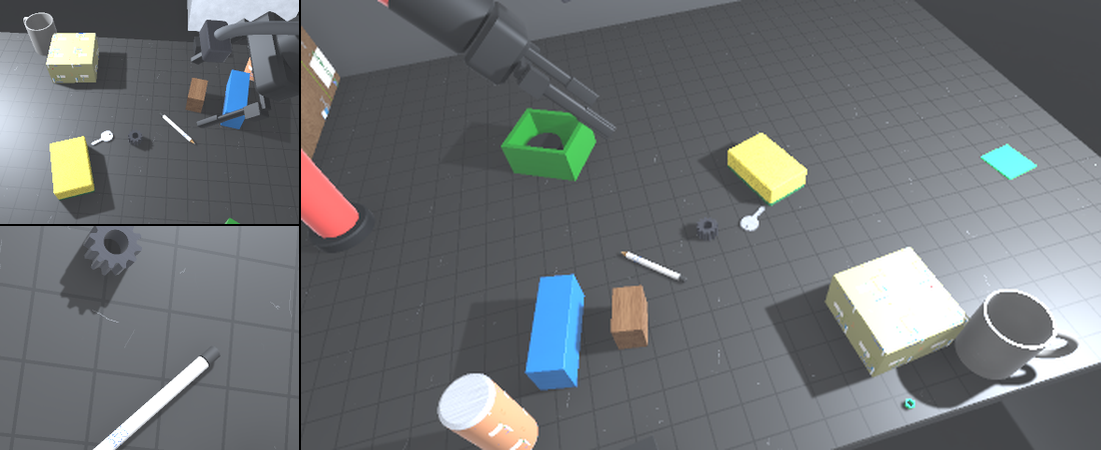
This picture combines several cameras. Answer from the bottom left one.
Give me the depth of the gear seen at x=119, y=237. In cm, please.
36
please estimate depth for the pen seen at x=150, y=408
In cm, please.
35
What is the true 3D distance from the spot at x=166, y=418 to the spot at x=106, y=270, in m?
0.10
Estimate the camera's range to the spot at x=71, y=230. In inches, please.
14
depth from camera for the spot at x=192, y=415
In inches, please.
14
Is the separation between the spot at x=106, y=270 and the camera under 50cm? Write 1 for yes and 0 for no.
1
